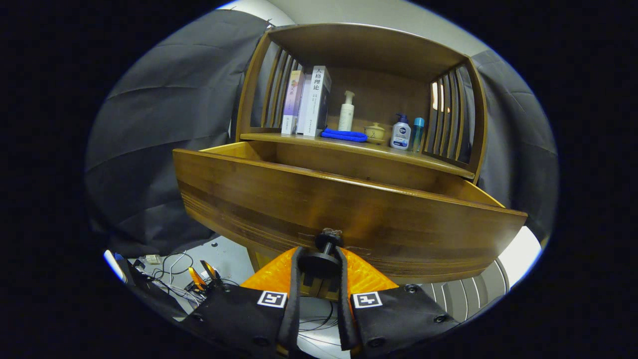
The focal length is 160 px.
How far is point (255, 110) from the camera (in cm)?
78.0
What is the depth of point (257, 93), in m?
0.745
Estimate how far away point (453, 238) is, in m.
0.118
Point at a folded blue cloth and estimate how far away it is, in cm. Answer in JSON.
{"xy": [344, 134], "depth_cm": 43.4}
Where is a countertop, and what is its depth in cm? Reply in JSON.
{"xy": [359, 149], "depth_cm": 27.1}
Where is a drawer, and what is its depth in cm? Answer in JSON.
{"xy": [344, 209], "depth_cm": 13.1}
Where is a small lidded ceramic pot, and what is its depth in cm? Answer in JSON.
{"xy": [375, 132], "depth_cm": 47.4}
